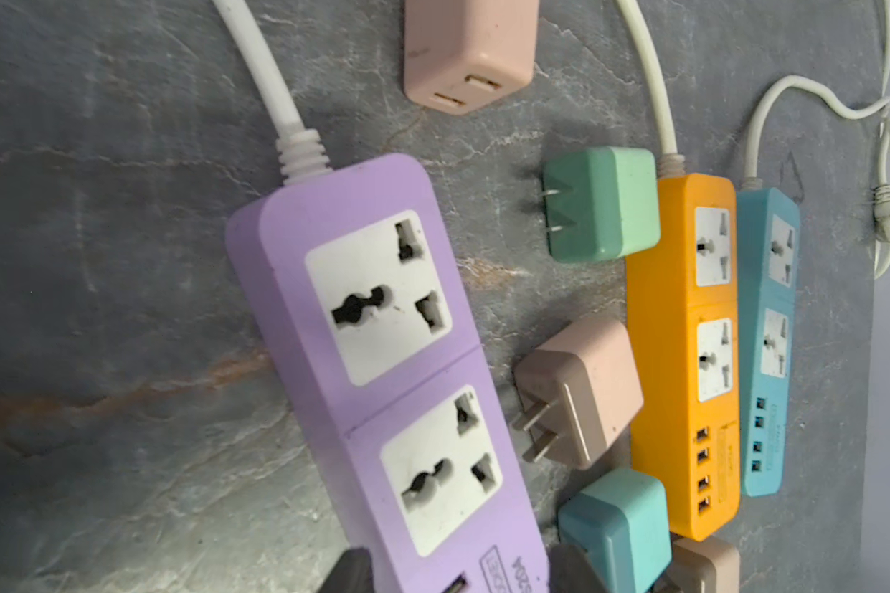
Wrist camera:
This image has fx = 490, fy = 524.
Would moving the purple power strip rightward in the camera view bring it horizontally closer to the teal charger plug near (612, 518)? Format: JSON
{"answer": "yes"}
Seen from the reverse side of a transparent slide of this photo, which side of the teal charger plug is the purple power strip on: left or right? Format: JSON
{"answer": "right"}
